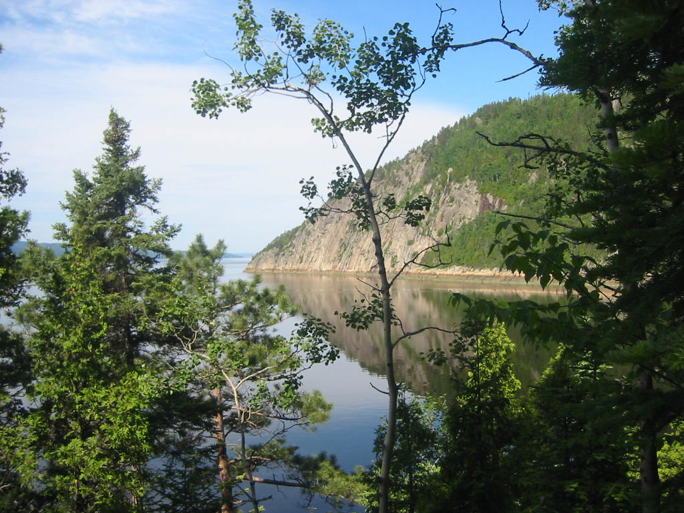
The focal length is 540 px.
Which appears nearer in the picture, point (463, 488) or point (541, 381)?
point (463, 488)

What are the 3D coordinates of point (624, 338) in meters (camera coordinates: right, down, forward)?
(1.36, 0.39, 2.59)

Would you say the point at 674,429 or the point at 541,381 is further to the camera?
the point at 541,381

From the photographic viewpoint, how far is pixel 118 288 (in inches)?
596

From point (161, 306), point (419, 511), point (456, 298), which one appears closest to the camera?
point (456, 298)

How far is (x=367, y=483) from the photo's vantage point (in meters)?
9.65

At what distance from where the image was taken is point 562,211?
14.2ft

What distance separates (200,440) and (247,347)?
8.90 ft

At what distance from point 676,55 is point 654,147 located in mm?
1078

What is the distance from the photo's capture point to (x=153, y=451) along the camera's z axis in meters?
9.74

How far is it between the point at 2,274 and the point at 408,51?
8325 millimetres

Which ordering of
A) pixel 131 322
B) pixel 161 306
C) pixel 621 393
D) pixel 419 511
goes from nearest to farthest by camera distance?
pixel 621 393
pixel 419 511
pixel 161 306
pixel 131 322

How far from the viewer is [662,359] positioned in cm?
189

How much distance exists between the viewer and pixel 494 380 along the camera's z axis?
898 cm

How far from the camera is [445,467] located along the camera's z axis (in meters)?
8.58

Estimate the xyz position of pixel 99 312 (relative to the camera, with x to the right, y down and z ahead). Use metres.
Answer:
(-4.05, 0.93, 9.02)

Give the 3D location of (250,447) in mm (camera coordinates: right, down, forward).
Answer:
(-2244, 4675, 13172)

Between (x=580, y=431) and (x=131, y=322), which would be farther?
(x=131, y=322)

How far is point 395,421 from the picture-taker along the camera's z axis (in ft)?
18.1

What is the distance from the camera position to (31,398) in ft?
28.7

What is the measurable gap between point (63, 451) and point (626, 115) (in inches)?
333

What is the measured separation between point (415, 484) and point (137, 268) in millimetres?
10046

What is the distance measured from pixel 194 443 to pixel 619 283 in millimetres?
12275
